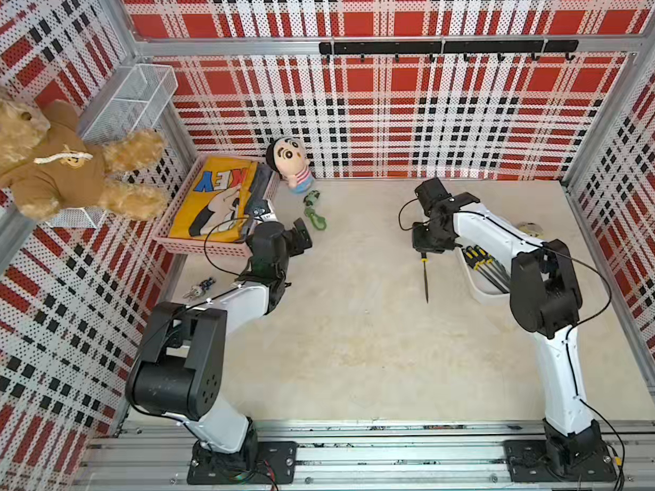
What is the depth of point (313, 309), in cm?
96.8
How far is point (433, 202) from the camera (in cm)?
83.5
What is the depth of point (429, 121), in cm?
113.5
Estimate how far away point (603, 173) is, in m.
1.128
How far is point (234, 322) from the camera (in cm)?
57.3
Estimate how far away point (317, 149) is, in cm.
120.8
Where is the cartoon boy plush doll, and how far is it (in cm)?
(289, 157), 110.3 cm
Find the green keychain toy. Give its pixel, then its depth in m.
(319, 222), 1.140 m
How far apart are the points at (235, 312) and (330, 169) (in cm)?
76.7
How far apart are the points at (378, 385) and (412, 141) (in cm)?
70.3
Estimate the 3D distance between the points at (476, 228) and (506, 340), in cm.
36.9
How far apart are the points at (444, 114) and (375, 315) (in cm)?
59.0
